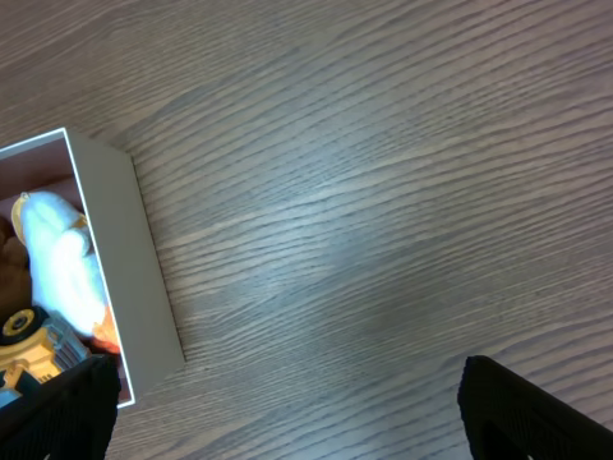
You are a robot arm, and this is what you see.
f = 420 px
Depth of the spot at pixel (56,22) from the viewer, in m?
About 0.375 m.

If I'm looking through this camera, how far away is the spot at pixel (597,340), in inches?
About 12.9 in.

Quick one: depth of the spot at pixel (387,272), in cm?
About 34.3 cm.

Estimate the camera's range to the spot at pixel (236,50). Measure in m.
About 0.360 m.

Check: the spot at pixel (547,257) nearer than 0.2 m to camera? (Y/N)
N.

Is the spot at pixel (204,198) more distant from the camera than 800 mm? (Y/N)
N.

